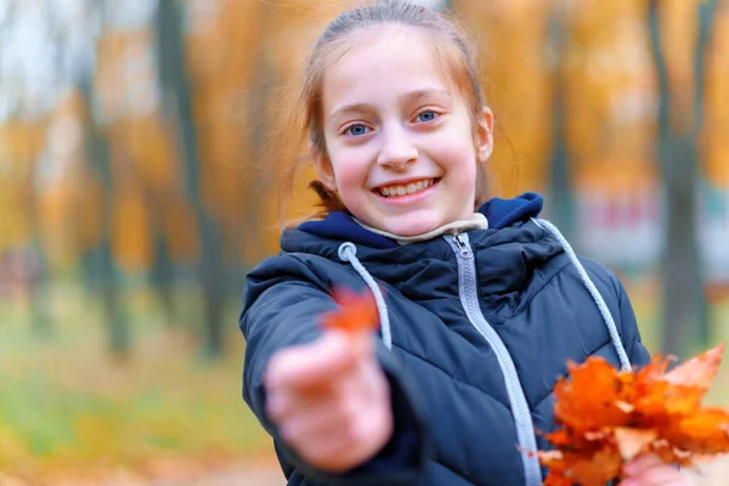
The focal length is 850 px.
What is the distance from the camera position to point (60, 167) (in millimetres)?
13992

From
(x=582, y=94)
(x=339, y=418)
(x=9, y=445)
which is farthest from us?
(x=582, y=94)

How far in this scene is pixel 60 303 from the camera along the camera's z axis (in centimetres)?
1555

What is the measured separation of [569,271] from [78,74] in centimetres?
1186

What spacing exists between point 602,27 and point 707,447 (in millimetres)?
14217

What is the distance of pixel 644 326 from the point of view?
19.4 m

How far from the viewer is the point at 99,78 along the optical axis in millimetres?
12820

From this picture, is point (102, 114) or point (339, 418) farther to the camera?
point (102, 114)

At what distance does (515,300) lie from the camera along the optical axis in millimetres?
1868

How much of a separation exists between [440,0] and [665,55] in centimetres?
785

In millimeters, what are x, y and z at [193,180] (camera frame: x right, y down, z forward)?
(-2650, -971, 13172)

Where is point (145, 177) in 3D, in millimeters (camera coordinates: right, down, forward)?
(-3722, -1103, 14398)

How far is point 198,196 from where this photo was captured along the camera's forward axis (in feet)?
43.8

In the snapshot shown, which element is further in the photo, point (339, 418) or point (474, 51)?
point (474, 51)

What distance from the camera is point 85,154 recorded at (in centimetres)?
1334

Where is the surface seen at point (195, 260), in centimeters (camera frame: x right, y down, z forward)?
(-314, 33, 1571)

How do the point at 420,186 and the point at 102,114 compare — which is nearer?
the point at 420,186

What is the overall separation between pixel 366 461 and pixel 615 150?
20.3 m

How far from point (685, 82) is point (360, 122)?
35.9 feet

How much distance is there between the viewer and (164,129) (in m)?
13.1

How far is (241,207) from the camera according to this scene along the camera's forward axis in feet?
50.3

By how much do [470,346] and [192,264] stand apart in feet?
51.8

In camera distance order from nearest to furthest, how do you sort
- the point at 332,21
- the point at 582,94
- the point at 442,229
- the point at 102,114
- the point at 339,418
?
the point at 339,418, the point at 442,229, the point at 332,21, the point at 102,114, the point at 582,94
